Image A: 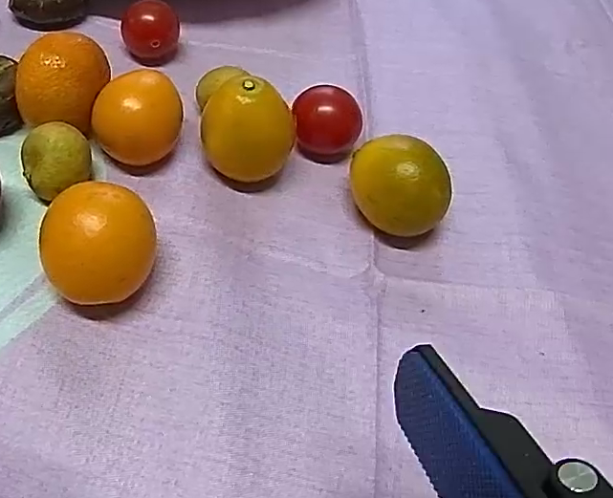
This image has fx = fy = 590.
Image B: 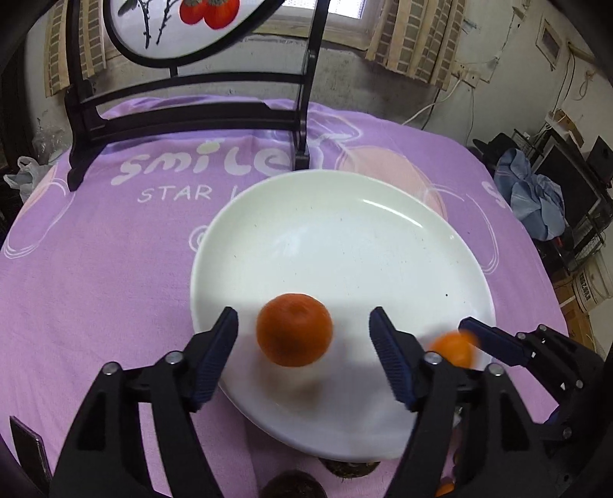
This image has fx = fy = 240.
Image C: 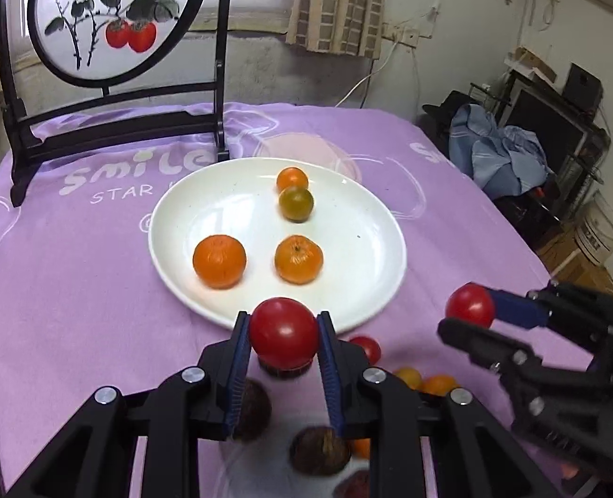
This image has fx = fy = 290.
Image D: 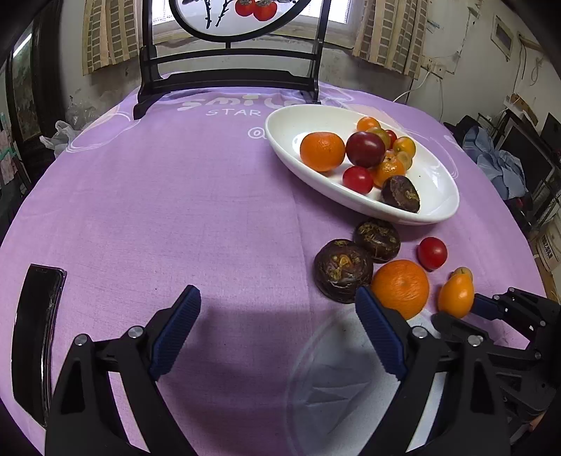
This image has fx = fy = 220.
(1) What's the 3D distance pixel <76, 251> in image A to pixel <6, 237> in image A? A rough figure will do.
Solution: 47 mm.
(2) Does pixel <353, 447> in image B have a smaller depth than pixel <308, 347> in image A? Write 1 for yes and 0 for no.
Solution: 1
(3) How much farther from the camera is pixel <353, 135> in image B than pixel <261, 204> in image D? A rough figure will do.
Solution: 149 mm.
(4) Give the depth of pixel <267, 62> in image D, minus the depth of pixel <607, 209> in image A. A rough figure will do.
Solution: 506 mm.
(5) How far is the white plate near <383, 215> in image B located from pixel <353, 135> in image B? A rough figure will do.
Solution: 181 mm.
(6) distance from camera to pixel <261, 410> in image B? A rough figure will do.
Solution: 102 mm.
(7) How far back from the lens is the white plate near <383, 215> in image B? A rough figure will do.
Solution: 240 mm.
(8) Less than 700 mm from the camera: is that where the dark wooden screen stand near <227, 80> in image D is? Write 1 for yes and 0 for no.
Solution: 1
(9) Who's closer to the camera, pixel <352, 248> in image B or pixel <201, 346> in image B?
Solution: Pixel <201, 346> in image B.
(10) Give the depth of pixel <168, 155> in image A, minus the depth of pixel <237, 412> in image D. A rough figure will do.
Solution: 140 mm.
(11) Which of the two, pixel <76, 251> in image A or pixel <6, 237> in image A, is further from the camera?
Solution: Pixel <6, 237> in image A.
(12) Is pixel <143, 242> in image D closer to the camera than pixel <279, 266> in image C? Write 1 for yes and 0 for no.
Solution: 1
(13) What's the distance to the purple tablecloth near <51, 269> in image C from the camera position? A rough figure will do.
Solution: 219 mm.
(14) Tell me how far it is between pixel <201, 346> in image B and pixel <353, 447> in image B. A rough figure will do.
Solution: 99 mm.
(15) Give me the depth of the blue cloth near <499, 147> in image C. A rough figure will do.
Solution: 913 mm.
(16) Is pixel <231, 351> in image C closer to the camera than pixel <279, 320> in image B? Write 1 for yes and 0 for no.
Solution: 1
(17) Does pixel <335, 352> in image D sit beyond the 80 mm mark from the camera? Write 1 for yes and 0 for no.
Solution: 1
